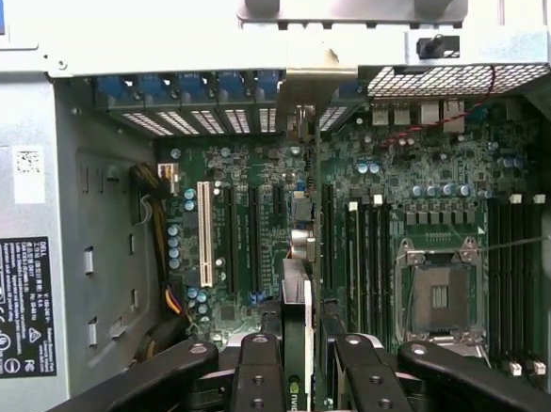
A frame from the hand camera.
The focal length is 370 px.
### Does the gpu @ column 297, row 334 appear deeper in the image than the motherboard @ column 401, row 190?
No

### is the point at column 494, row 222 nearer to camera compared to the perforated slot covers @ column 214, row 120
No

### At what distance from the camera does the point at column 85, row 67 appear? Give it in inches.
~6.4 in

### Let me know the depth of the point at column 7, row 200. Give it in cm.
~16.7 cm

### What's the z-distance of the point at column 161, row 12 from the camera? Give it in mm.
~324 mm

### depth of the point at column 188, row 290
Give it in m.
~0.308 m

